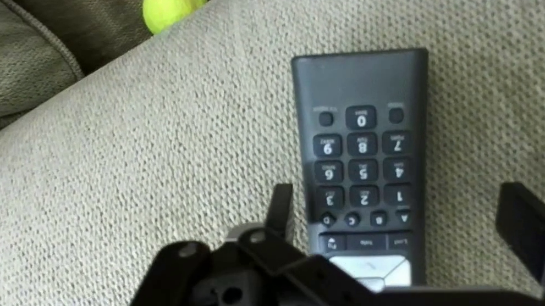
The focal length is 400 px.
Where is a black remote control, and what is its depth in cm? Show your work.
Position in the image: (361, 166)
Endpoints: (303, 175), (424, 168)
Span in the image = √((424 - 303)² + (175 - 168)²) = 121 px
Real span ≈ 4.4 cm
Depth = focal length · real span / span in the image = 400 · 4.4 / 121 = 14.5 cm
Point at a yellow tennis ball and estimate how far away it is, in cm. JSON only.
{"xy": [172, 5], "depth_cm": 35.3}
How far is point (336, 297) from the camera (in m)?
0.086
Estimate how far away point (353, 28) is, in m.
0.177
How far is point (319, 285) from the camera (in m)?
0.090
